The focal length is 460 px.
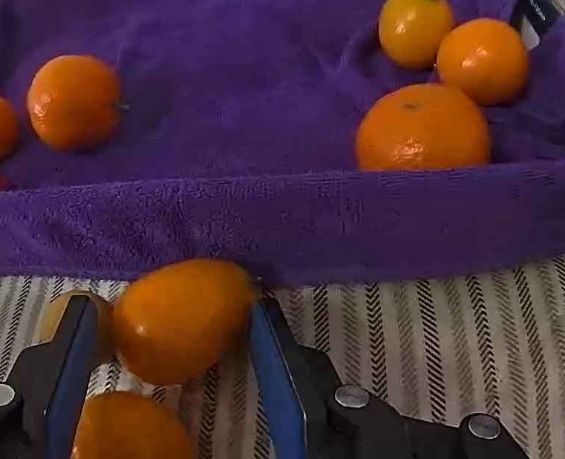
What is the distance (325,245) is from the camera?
12.4 centimetres

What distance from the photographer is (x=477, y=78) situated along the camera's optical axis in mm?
142

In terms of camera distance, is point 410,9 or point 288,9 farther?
point 288,9

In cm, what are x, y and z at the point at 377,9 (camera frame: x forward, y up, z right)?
(19.8, 10.2, 5.0)

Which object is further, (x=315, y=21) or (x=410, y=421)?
(x=315, y=21)

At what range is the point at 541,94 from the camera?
149 millimetres

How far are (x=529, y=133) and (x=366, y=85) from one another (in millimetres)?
67

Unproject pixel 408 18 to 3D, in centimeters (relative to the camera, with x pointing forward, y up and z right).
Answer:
(16.0, 7.9, 5.3)

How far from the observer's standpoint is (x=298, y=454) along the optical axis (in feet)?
0.244

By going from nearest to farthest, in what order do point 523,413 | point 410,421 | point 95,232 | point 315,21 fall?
point 410,421 < point 523,413 < point 95,232 < point 315,21

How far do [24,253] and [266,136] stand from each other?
0.101 metres

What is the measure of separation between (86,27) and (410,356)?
0.872ft

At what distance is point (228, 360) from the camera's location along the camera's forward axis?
0.130 m

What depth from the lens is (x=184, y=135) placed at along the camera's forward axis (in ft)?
0.592

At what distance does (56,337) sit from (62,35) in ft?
0.796

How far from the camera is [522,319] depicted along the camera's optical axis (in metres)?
0.122

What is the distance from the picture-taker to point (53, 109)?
0.531 feet

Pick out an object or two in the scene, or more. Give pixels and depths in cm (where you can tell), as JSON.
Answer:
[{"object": "purple towel", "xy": [235, 222], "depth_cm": 12.2}, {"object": "yellowish fruit", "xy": [56, 308]}]
